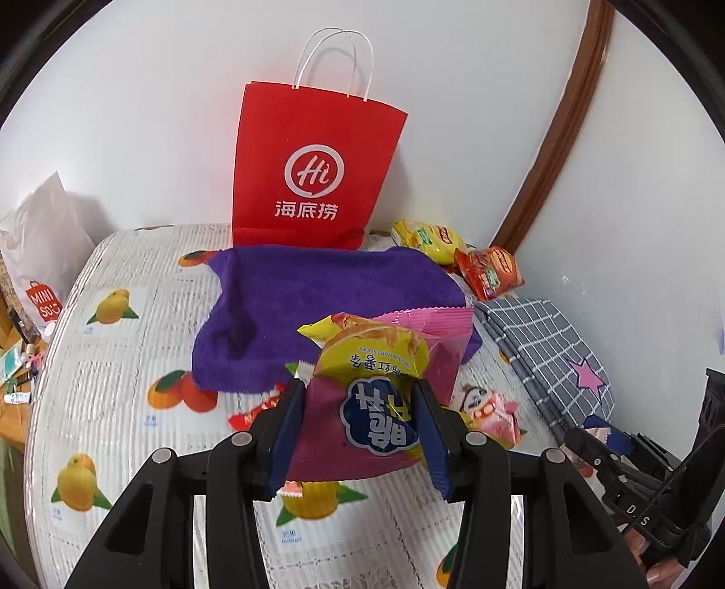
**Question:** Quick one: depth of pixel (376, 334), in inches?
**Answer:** 4.5 inches.

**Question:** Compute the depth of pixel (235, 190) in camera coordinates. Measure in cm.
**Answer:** 34.0 centimeters.

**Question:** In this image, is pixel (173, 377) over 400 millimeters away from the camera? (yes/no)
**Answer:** No.

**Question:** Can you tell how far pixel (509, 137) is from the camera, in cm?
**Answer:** 48.6 centimeters.

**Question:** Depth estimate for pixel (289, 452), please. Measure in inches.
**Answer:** 3.2 inches.

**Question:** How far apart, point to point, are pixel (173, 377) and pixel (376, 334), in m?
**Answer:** 0.253 meters.

